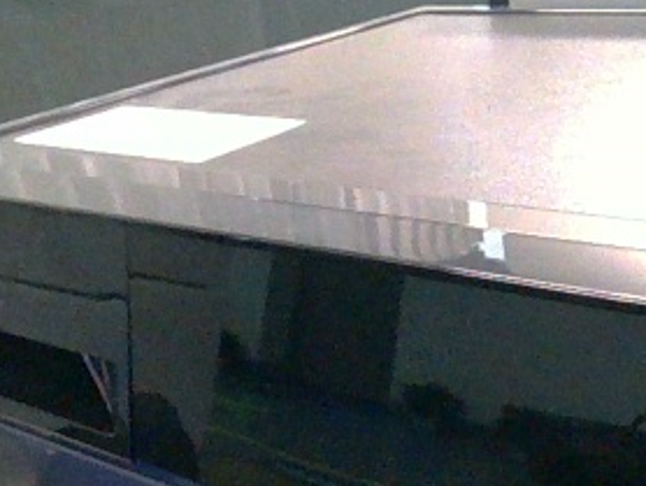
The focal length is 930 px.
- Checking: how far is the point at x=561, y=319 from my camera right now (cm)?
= 22
